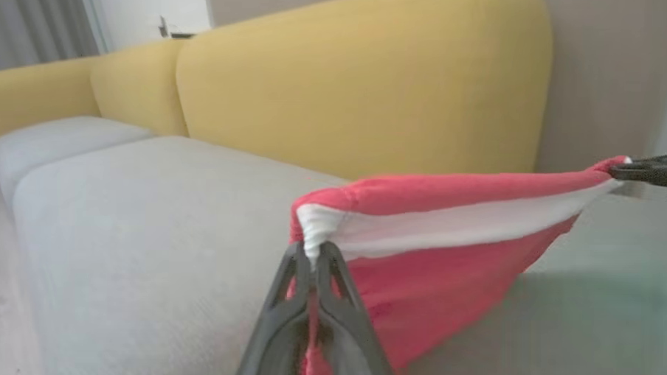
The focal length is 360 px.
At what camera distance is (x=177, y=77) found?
1.297 metres

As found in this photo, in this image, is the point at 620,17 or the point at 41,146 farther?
the point at 41,146

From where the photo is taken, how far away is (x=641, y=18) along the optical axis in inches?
25.72

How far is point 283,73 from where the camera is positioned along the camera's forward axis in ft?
2.867

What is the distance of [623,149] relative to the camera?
71.2 centimetres

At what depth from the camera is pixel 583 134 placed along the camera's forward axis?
75.5 centimetres

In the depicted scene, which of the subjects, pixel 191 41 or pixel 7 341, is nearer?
pixel 7 341

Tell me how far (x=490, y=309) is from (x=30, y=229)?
81.2 centimetres

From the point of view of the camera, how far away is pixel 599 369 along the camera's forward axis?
0.239 m

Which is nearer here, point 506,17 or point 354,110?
point 506,17

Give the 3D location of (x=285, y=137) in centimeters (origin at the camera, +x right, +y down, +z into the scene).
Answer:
(-12.1, -12.5, 92.8)

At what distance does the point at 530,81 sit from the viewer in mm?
671

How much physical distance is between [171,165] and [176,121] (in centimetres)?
59.6

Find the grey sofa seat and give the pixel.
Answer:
(148, 253)

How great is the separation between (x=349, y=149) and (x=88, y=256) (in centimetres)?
51.5

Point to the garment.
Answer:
(443, 268)

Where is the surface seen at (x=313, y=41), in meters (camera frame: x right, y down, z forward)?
(-0.042, -0.306, 0.793)

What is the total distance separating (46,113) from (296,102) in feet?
6.382

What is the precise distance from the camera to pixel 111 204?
0.649 metres
